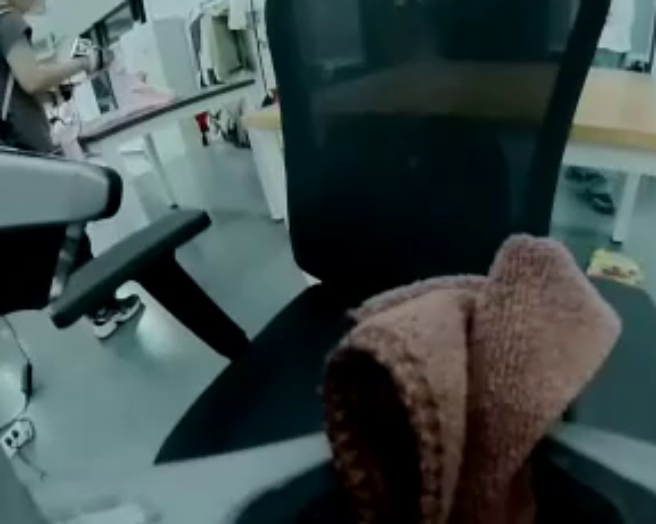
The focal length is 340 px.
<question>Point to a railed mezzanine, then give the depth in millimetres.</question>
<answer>I'd need a view that shows the railed mezzanine, and this one doesn't.</answer>
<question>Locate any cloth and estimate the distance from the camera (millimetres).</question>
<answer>[468, 363], 72mm</answer>
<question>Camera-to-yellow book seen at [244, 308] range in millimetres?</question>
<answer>I can't answer that: there isn't a yellow book in the photo.</answer>
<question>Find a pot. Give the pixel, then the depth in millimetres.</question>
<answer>This image doesn't seem to have a pot in it.</answer>
